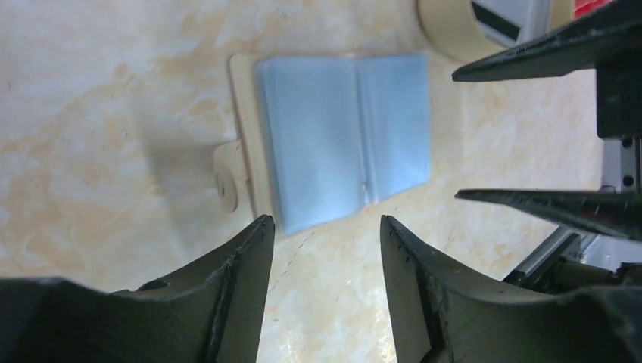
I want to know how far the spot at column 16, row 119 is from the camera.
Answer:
12.0 centimetres
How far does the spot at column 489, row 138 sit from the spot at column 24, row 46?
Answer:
34.8 centimetres
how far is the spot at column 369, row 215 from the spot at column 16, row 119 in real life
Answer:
19.4 centimetres
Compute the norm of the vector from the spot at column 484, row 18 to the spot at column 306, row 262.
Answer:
21.7 centimetres
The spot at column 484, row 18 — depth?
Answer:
24.0 centimetres
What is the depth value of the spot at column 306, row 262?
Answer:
20.8 centimetres
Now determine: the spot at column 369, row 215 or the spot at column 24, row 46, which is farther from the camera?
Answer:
the spot at column 369, row 215
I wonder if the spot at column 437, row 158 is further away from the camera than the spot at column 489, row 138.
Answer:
no
